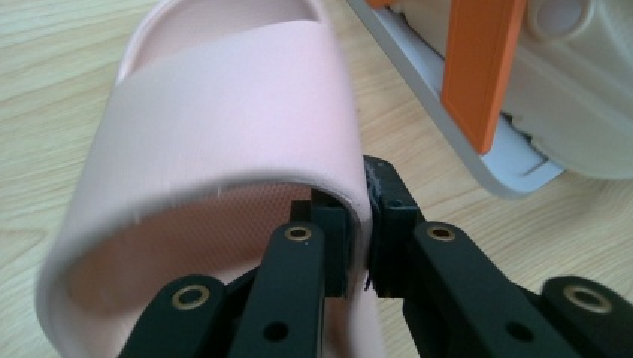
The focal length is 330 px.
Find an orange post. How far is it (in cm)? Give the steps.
Pixel: (484, 26)
Edges: (445, 63), (508, 77)
Size in pixels = √((508 - 445)² + (77 - 63)²) = 65 px
True size ≈ 3.0 cm
Depth = focal length × true size / size in pixels = 330 × 3.0 / 65 = 15.2 cm
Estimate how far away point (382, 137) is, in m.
0.180
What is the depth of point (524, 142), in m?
0.187
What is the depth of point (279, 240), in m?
0.074
